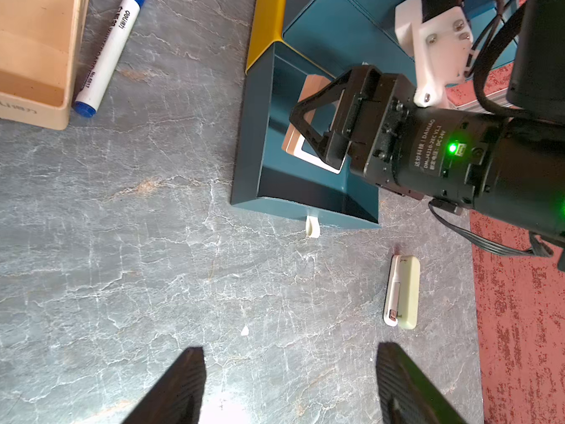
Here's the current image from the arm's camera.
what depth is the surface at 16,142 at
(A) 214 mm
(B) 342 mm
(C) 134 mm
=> (A) 214 mm
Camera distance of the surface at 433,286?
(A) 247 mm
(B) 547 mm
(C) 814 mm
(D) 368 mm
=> (B) 547 mm
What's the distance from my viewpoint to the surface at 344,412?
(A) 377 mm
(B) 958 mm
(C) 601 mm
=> (A) 377 mm
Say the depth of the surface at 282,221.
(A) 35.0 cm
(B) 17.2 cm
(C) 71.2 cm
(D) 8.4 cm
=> (A) 35.0 cm
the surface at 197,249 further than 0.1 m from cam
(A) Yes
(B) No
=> (A) Yes
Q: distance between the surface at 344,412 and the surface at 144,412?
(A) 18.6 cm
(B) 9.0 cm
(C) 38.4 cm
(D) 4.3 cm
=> (C) 38.4 cm
